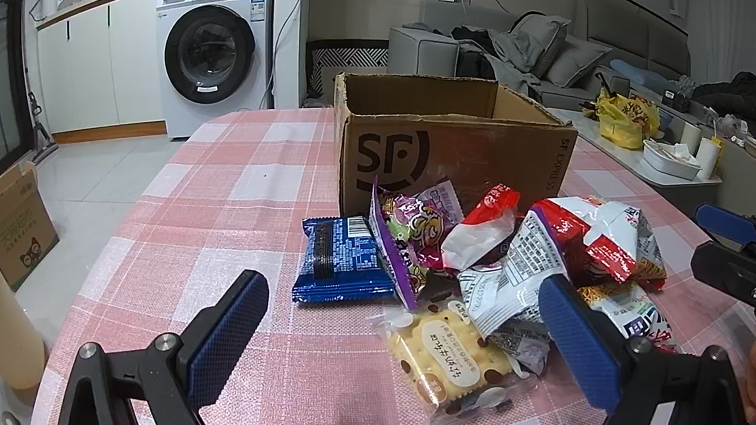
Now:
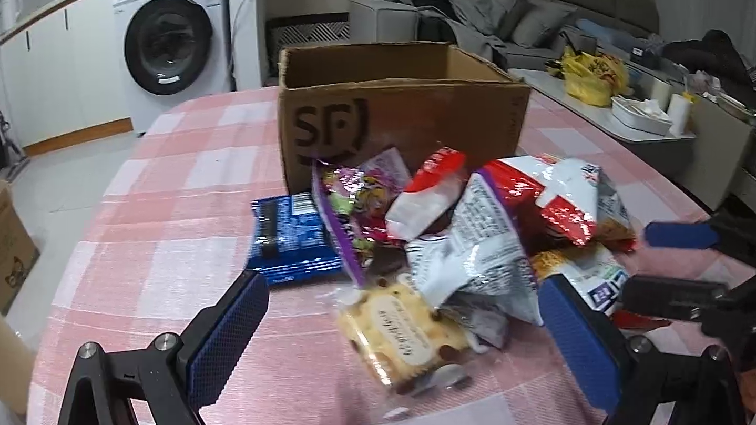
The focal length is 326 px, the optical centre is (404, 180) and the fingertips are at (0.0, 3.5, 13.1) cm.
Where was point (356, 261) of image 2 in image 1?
[410, 286]
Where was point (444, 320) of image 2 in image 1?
[490, 346]
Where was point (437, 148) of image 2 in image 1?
[493, 185]
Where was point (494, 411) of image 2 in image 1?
out of view
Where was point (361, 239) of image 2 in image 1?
[417, 266]
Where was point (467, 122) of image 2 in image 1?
[516, 161]
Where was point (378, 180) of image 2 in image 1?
[435, 211]
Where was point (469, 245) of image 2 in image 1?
[525, 277]
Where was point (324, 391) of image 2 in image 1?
[367, 408]
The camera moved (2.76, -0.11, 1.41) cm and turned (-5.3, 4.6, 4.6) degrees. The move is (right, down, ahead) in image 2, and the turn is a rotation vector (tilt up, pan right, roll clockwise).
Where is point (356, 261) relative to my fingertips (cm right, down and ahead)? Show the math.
Same point in image 1: (410, 286)
Lens distortion: small
Without the rotation = (410, 286) rotated by (5.3, -4.6, -4.6) degrees = (391, 254)
Shift in x = 391 − 356 = 35 px
Pixels from centre = 391 − 404 = -13 px
Depth = (focal length × move right − pixels from centre × move ahead) ÷ shift = (326 × 2.76 − (-13) × 1.41) ÷ 35 = (899.76 − (-18.33)) ÷ 35 = 918.09 ÷ 35 = 26.2 cm
Right of the camera ≈ -4.0 cm
Down from the camera ≈ 6.7 cm
Offset = (right, down, depth) − fingertips = (-4.0, 6.7, 26.2) − (0.0, 3.5, 13.1) = (-4.0, 3.2, 13.1) cm
Would the fingertips close on that exact spot? no
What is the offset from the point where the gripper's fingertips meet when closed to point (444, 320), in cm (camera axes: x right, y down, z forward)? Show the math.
Same point in image 1: (490, 346)
Lens distortion: too large to triangulate
Estimated depth ≈ 21.7 cm
Right of the camera ≈ 2.9 cm
Down from the camera ≈ 10.0 cm
Offset = (right, down, depth) − fingertips = (2.9, 10.0, 21.7) − (0.0, 3.5, 13.1) = (2.9, 6.5, 8.6) cm
Would the fingertips close on that exact spot? no
